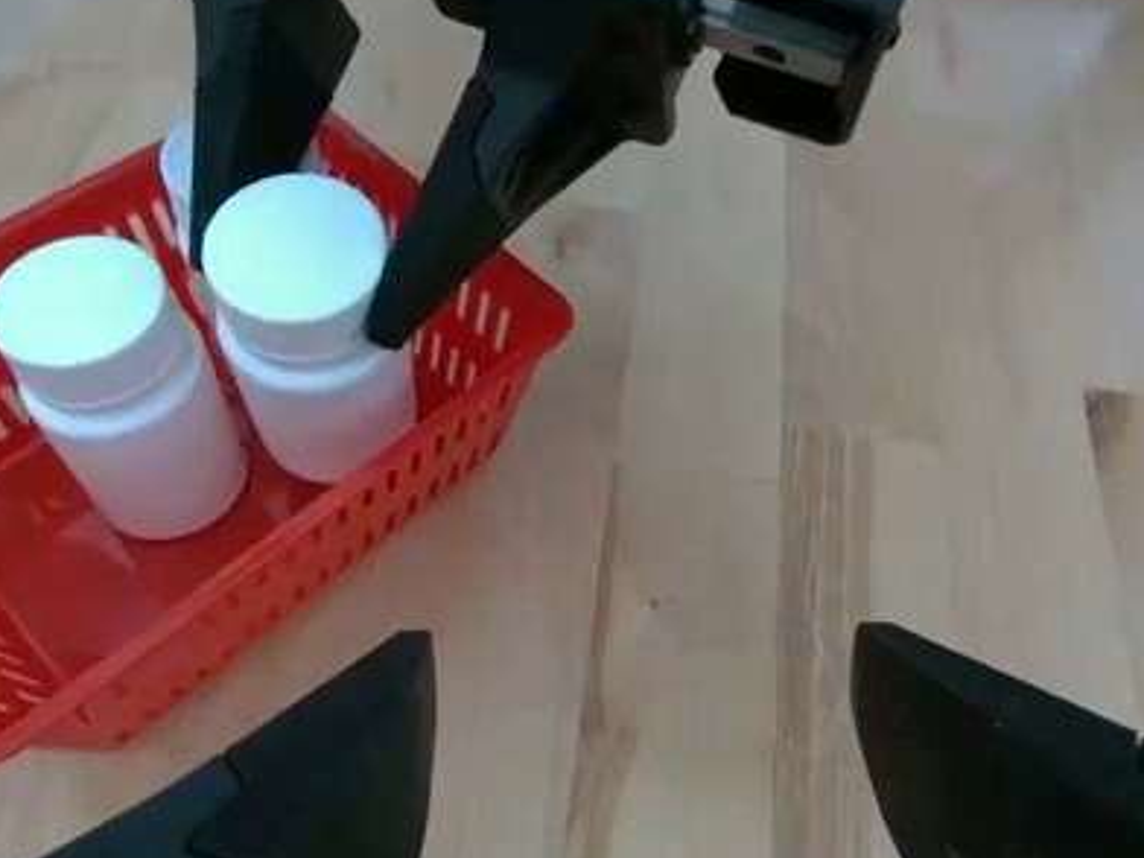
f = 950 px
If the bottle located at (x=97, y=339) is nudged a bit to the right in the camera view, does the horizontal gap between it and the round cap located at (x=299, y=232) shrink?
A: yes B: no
A
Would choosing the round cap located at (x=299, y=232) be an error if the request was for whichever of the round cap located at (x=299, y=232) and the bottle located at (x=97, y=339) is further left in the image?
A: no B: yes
B
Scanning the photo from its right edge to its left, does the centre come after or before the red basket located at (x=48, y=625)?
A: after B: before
B
